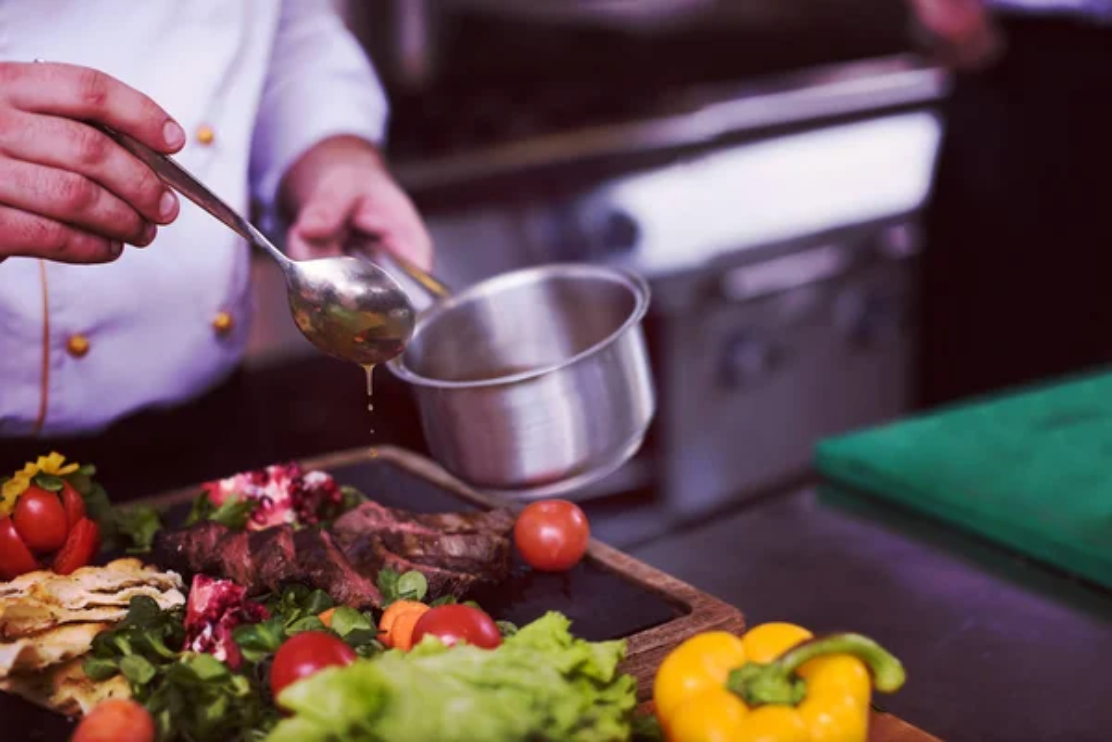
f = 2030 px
Prompt: What's the depth to the stainless steel saucepan at pixel (x=532, y=377)? Report lengths in cm. No need to be exact.
Response: 109

Prompt: How much extra distance from the camera does the saucepan rim at pixel (x=523, y=281) have compared with the red cherry tomato at pixel (x=458, y=626)? Report lengths in cm. No need to be exact.
Response: 26

Prompt: please estimate depth for pixel (x=197, y=80)
Report lengths in cm. No need to be exact.
Response: 128

Prompt: the metal ladle at pixel (x=312, y=288) further than 200 cm from cam
Response: No

Prompt: i need the depth for the sliced beef at pixel (x=351, y=551)
Report lengths in cm. No need to be exact.
Response: 114

